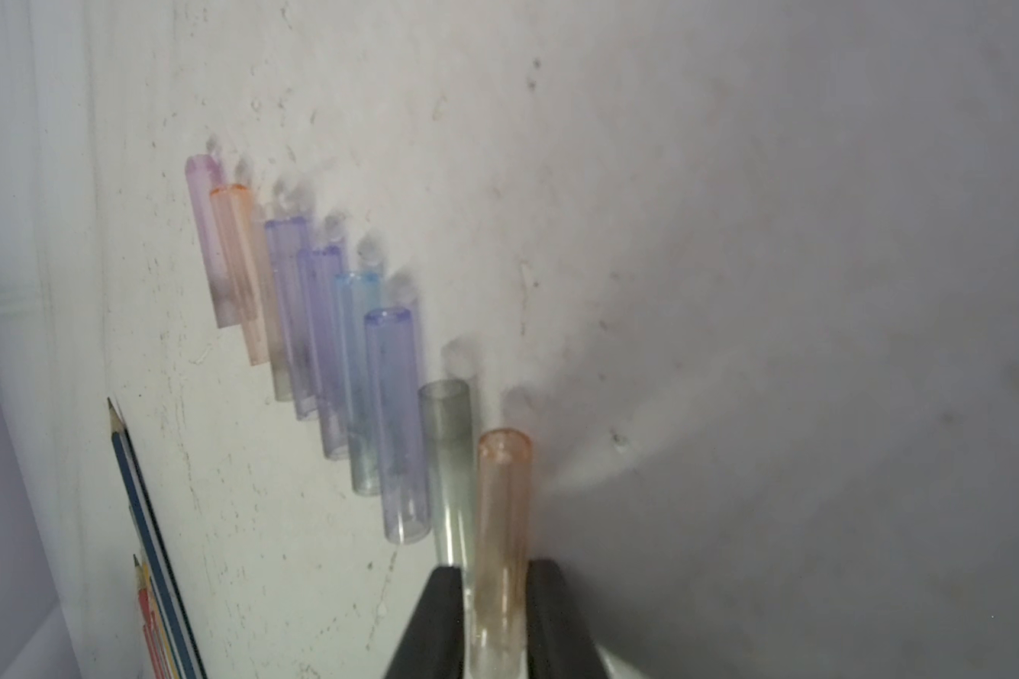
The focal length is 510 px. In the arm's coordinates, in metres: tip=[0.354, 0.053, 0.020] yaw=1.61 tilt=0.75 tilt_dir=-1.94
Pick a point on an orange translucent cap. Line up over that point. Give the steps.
Orange translucent cap: pixel (503, 526)
Where the gripper would land: (496, 590)
Gap right in the picture ≈ 0.000 m
Gap up in the picture ≈ 0.012 m
Picture right, in the arm's axes = (cos(yaw), sin(yaw)) = (cos(1.61), sin(1.61)) = (-0.039, 0.999)
Picture up, in the arm's axes = (-sin(yaw), cos(yaw)) = (-0.999, -0.039)
Move = gap right × picture right + gap up × picture up = 0.000 × (-0.039, 0.999) + 0.012 × (-0.999, -0.039) = (-0.012, 0.000) m
New position = tip + move = (0.354, 0.053) + (-0.012, 0.000) = (0.342, 0.053) m
Distance to move = √((-0.012)² + 0.000²) = 0.012 m
Lined up before moving (within 0.02 m)? 0.012 < 0.02, so yes
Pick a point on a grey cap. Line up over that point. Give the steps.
Grey cap: pixel (450, 463)
Where the gripper would land: (496, 590)
Gap right in the picture ≈ -0.014 m
Gap up in the picture ≈ 0.018 m
Picture right, in the arm's axes = (cos(yaw), sin(yaw)) = (cos(1.61), sin(1.61)) = (-0.039, 0.999)
Picture up, in the arm's axes = (-sin(yaw), cos(yaw)) = (-0.999, -0.039)
Move = gap right × picture right + gap up × picture up = -0.014 × (-0.039, 0.999) + 0.018 × (-0.999, -0.039) = (-0.017, -0.015) m
New position = tip + move = (0.354, 0.053) + (-0.017, -0.015) = (0.337, 0.038) m
Distance to move = √((-0.017)² + (-0.015)²) = 0.023 m
Lined up before moving (within 0.02 m)? 0.023 ≥ 0.02, so no
